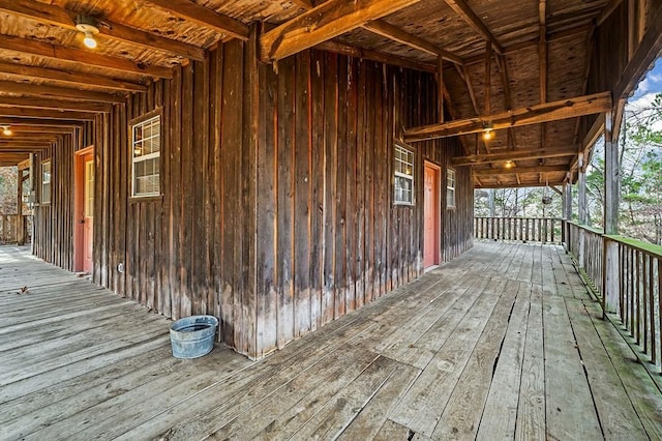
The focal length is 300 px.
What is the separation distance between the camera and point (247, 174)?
8.14 ft

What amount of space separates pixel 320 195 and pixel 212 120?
1.25m

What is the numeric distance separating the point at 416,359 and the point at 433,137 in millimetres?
3531

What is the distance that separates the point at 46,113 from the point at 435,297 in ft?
20.7

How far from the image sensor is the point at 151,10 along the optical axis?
2.17 metres

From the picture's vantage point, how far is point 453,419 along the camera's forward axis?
170 cm

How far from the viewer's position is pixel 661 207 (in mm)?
11945

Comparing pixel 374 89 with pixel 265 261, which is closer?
pixel 265 261

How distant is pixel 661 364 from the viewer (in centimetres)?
215

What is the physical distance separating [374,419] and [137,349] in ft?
6.88

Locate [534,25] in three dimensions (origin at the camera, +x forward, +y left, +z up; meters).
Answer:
(4.04, -2.77, 2.65)

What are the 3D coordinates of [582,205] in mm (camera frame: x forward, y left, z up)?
(6590, -5590, 333)

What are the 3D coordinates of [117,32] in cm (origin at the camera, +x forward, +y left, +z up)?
(226, 163, 143)

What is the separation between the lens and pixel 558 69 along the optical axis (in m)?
5.41

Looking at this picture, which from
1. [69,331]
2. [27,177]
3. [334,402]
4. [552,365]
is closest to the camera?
[334,402]

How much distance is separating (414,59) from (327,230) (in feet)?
10.8

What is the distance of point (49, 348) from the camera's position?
255 centimetres

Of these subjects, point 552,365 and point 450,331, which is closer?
point 552,365

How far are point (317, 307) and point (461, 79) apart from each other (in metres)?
5.59

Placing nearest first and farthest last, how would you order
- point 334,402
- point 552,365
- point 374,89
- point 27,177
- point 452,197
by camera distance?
point 334,402
point 552,365
point 374,89
point 452,197
point 27,177

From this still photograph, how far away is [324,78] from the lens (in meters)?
3.13

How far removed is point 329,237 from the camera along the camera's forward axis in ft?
10.6

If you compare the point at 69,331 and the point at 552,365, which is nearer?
the point at 552,365
